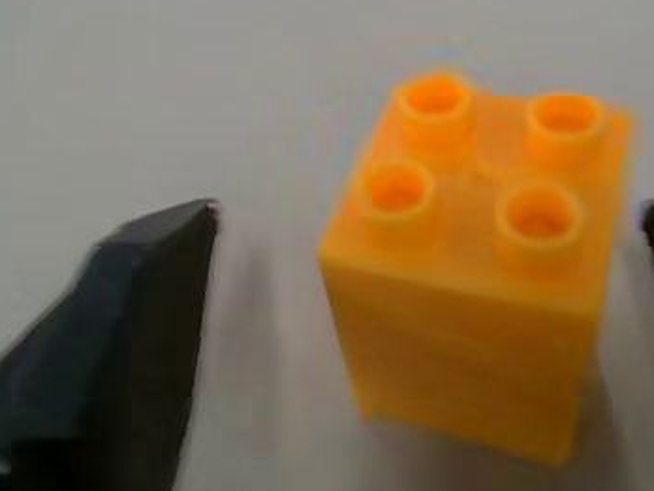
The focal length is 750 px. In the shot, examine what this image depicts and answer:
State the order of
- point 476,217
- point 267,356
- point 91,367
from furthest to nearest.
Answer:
1. point 267,356
2. point 476,217
3. point 91,367

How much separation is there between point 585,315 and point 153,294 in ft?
0.15

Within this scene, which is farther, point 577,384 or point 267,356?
point 267,356

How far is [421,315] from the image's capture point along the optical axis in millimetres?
88

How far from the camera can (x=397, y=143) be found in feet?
0.31

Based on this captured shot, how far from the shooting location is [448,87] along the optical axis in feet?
0.31

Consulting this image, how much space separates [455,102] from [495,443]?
4.7 centimetres

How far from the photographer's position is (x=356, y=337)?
97 mm

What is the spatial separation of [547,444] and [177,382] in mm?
48

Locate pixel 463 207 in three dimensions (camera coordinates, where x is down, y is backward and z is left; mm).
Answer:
(-5, -88, -16)

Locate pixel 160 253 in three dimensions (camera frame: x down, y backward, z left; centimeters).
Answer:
(0.1, -8.5, 1.9)

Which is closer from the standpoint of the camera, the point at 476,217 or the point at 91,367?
the point at 91,367

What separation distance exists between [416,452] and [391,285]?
0.03 m

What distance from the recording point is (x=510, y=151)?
0.301 ft

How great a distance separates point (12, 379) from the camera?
0.221 feet

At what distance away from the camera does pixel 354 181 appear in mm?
92

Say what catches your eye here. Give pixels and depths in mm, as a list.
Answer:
- orange-yellow cube (483, 269): 83 mm

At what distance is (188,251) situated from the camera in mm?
96
